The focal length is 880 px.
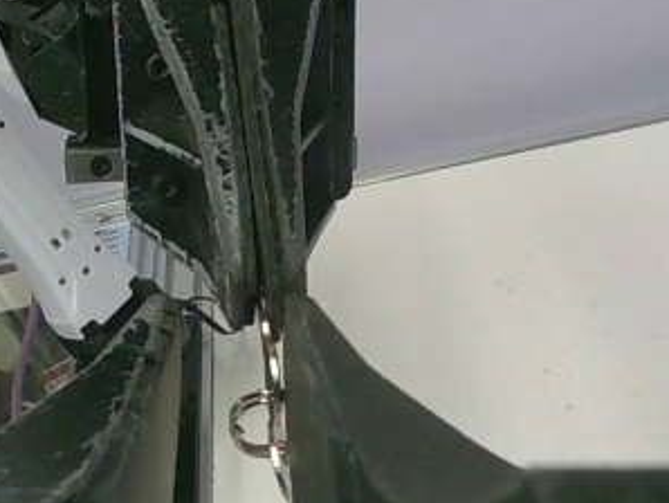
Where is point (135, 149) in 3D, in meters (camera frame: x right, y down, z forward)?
(-0.050, -0.026, 0.214)

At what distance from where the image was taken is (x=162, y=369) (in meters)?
0.121

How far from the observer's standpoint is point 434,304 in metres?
0.759

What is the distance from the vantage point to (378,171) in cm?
96.9

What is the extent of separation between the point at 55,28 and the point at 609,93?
727 mm

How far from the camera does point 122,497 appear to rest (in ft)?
0.287

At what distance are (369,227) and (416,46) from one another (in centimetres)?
18.9

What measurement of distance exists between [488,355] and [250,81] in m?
0.564

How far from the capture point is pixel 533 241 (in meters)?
0.787

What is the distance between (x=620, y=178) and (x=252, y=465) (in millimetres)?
421

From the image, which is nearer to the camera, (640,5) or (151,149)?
(151,149)

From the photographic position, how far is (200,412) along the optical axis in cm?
72.0

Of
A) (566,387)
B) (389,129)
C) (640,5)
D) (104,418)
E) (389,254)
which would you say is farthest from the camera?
(389,129)

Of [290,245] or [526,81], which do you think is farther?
[526,81]

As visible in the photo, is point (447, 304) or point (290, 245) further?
point (447, 304)

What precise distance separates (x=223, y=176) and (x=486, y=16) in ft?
2.424

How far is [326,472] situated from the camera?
10.0 cm

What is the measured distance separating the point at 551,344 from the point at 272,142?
57.5 centimetres

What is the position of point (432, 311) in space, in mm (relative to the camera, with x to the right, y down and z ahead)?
(80, 49, 753)

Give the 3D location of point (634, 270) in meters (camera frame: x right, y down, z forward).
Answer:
(0.243, 0.015, 0.745)

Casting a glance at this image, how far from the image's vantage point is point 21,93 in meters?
0.391

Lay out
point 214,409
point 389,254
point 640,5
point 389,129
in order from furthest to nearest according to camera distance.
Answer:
point 389,129 → point 640,5 → point 389,254 → point 214,409

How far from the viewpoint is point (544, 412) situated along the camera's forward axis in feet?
2.190
